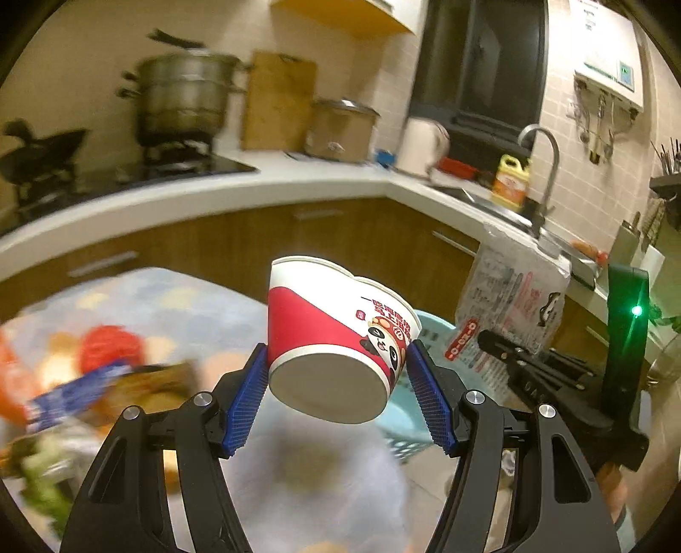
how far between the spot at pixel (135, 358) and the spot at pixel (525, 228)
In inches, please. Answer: Just about 40.6 inches.
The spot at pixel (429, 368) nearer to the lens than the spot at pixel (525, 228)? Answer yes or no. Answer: yes
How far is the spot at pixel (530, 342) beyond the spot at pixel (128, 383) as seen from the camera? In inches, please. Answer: The spot at pixel (530, 342) sits 1.0 inches further back.
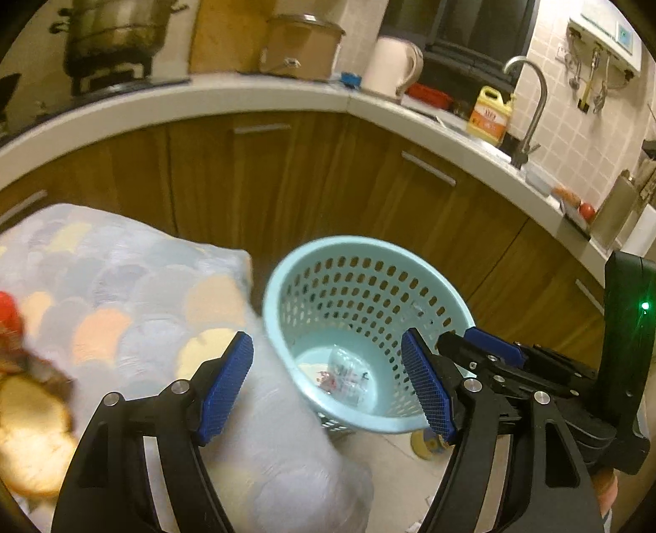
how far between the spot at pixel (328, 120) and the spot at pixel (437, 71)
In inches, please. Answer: Just about 29.3 inches.
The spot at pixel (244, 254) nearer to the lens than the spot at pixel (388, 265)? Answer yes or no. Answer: yes
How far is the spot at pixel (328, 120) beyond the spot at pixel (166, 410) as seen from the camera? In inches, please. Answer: The spot at pixel (328, 120) sits 20.5 inches further back.
